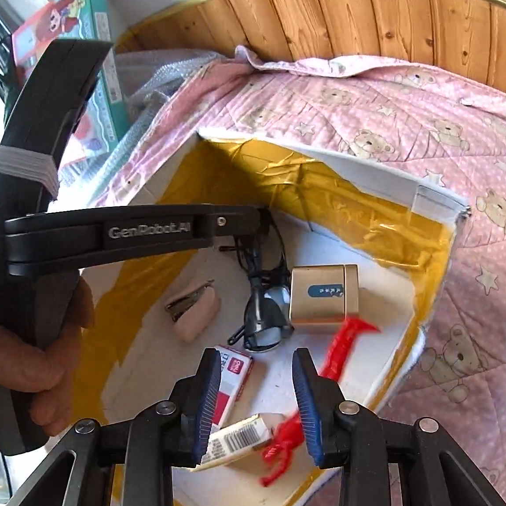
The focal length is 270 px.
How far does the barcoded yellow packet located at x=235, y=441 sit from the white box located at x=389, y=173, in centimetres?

19.7 cm

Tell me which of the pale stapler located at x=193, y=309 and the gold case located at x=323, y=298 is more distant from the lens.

The pale stapler

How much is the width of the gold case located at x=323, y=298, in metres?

0.050 m

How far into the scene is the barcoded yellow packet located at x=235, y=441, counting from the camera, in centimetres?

16.5 cm

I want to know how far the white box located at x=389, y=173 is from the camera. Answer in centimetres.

13.2 cm

